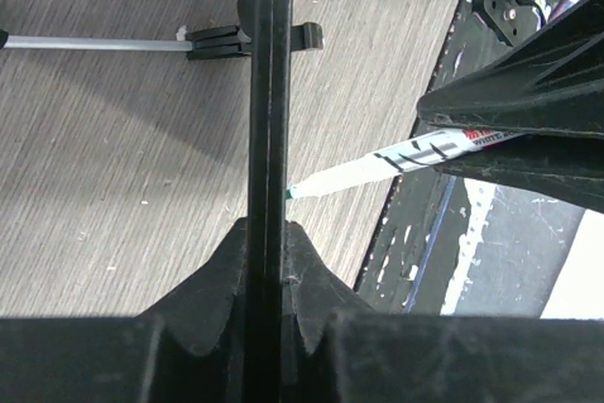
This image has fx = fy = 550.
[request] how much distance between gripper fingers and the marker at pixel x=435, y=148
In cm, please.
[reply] 6.6 cm.
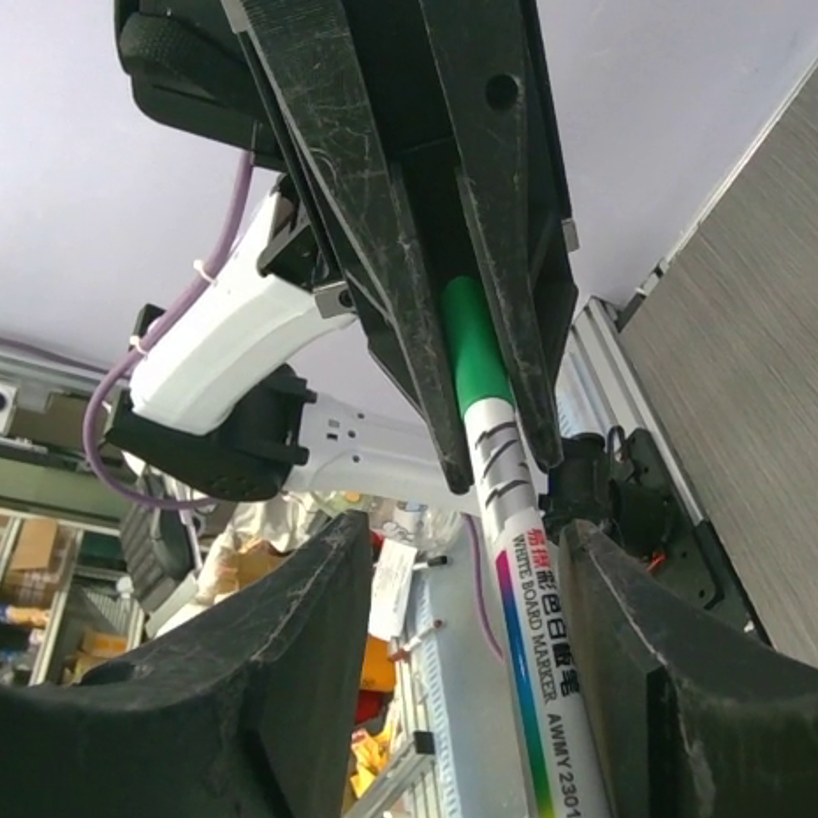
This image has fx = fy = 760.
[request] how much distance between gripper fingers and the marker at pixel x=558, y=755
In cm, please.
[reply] 5.6 cm.
